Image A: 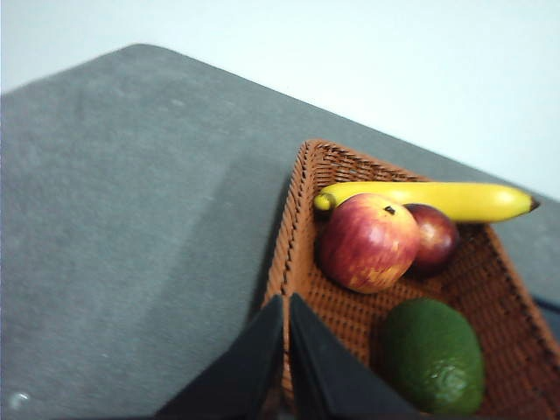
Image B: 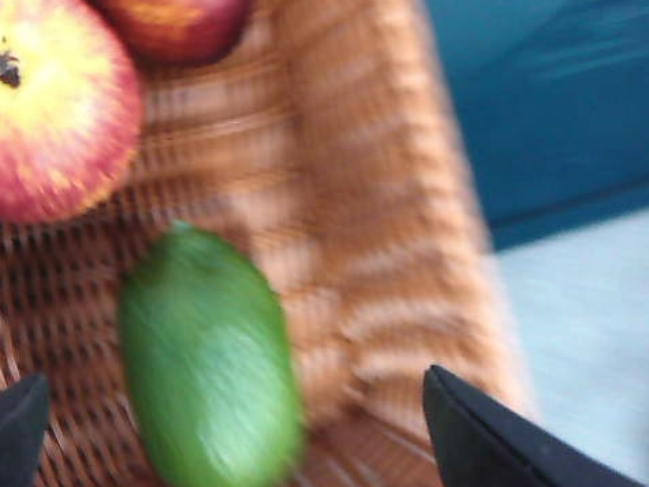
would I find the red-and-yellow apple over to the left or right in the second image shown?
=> left
